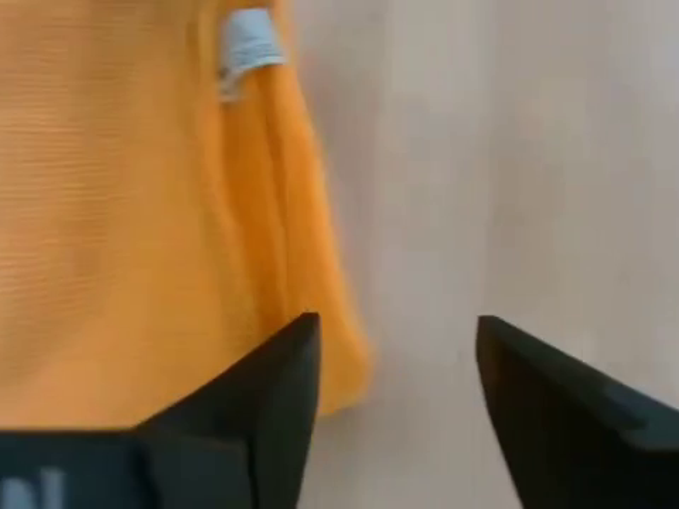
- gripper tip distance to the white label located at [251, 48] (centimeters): 9.3
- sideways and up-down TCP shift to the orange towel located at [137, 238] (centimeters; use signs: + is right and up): [-7.6, 1.3]
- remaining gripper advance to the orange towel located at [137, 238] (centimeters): 3.4
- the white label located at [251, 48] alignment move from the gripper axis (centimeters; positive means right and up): [-4.2, 6.5]
